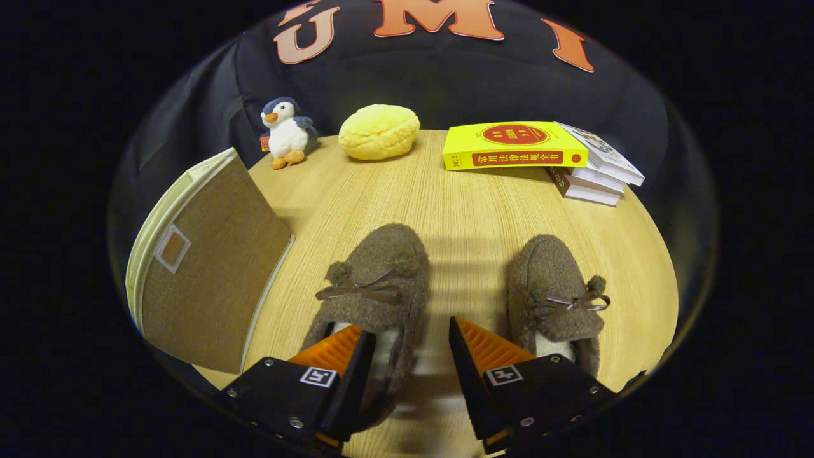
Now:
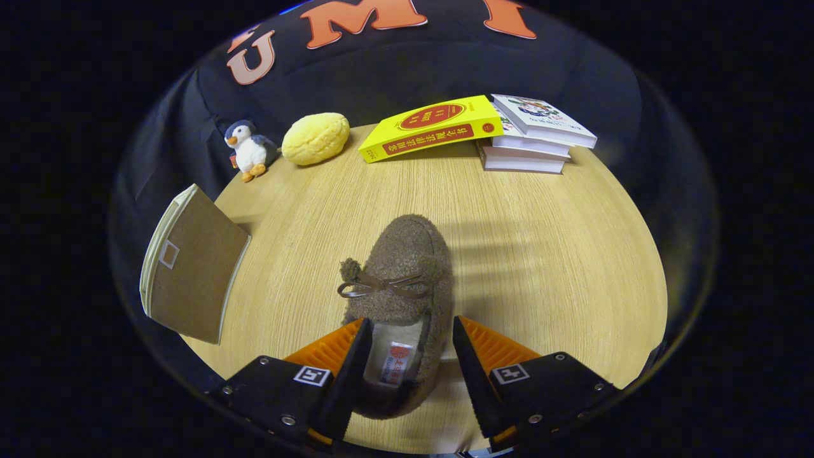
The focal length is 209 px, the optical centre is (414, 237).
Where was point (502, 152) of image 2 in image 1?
[580, 182]
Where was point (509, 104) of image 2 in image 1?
[576, 135]
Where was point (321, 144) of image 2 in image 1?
[394, 139]
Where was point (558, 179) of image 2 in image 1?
[613, 211]
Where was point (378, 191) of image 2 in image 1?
[472, 202]
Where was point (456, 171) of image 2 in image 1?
[541, 194]
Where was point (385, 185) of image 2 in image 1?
[478, 197]
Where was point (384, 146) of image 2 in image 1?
[473, 156]
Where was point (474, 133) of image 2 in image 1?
[563, 161]
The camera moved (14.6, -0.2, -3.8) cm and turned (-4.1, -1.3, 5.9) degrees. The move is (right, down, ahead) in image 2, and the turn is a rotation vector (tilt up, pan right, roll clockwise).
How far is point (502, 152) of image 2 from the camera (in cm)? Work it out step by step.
Same point in image 1: (580, 182)
Lens distortion: too large to triangulate
Depth by eye ≈ 30.1 cm
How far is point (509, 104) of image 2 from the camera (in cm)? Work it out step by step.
Same point in image 1: (576, 135)
Lens distortion: too large to triangulate
Depth by eye ≈ 31.3 cm
